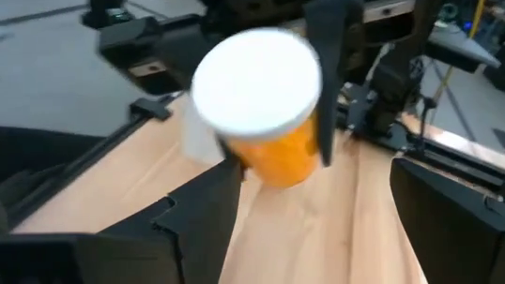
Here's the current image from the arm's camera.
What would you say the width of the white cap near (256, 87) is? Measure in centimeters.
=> Approximately 4.7 centimetres
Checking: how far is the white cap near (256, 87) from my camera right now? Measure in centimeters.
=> Approximately 10.7 centimetres
